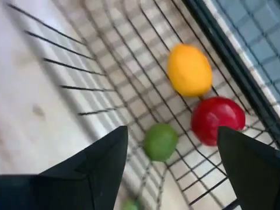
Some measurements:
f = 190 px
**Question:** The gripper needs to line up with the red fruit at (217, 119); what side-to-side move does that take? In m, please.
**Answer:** 0.061 to the right

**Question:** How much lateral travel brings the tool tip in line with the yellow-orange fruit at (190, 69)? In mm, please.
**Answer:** 28 to the right

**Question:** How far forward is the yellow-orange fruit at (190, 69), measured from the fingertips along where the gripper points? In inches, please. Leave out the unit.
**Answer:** 5.7

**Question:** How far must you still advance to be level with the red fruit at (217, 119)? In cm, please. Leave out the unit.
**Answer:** 11.3

